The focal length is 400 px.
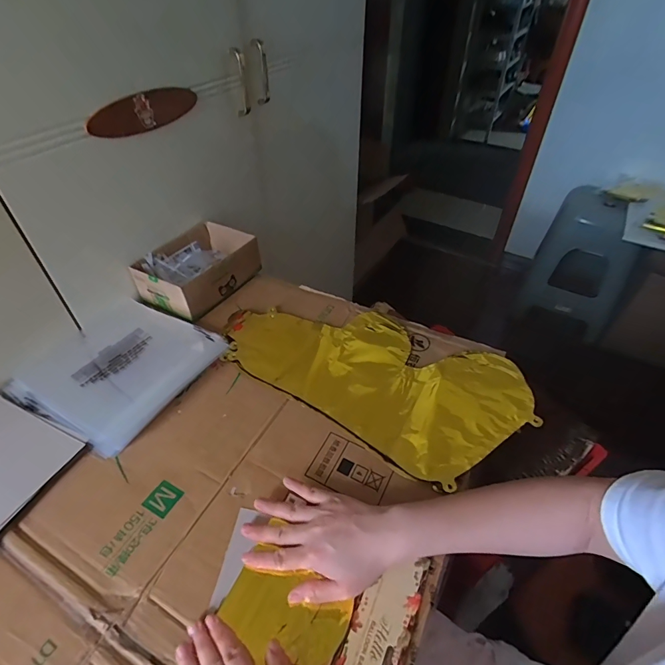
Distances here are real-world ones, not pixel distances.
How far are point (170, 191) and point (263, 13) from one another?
0.724 meters

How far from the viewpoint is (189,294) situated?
2.048 ft

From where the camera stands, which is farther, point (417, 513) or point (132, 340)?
point (132, 340)

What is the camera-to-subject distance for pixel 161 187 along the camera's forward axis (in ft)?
2.651

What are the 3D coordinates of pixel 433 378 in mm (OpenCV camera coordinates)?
(146, 67, 572)

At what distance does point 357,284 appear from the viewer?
206.4 centimetres

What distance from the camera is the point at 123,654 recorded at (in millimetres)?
346

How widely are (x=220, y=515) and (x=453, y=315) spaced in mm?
1893

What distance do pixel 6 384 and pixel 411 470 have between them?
0.557 m

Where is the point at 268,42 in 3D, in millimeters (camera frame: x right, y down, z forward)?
(-185, -844, 1152)

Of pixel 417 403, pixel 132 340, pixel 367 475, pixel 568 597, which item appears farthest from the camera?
pixel 568 597

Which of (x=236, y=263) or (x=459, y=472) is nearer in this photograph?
(x=459, y=472)

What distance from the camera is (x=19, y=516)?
0.432m

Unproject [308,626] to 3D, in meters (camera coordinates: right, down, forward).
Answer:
(-0.022, 0.271, 0.365)

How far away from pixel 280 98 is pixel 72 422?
1.137 m

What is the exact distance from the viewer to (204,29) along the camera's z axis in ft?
2.341

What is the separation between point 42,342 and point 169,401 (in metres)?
0.239

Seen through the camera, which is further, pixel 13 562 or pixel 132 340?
pixel 132 340

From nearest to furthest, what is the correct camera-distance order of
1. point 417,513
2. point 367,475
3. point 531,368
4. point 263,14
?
point 417,513 < point 367,475 < point 263,14 < point 531,368

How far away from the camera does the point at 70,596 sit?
37.7 centimetres

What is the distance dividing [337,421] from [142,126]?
519mm

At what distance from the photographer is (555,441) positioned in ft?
2.559

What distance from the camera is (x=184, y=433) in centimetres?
50.2
